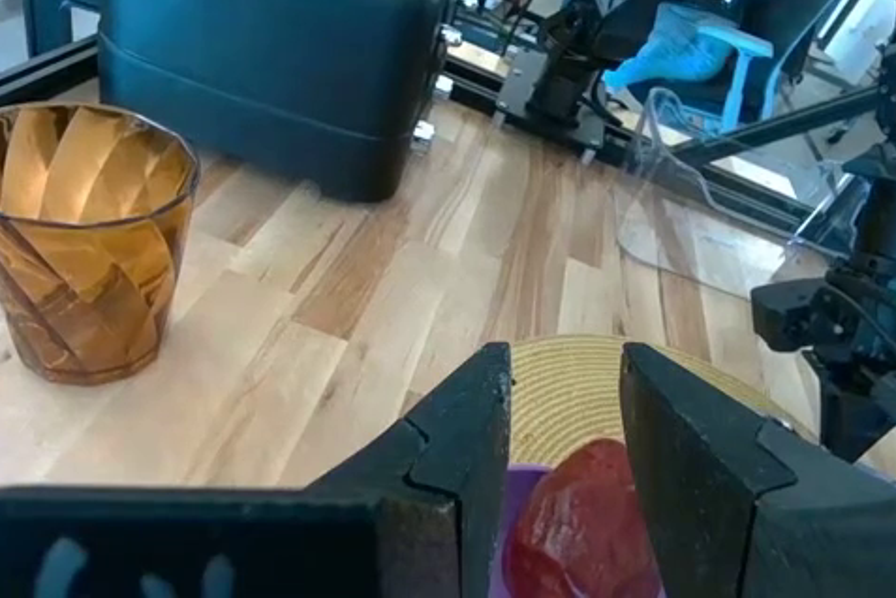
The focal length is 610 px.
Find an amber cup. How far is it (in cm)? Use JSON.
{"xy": [66, 175], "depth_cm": 29.2}
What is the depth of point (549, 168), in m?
0.66
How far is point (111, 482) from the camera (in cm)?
27.6
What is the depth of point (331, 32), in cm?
40.2
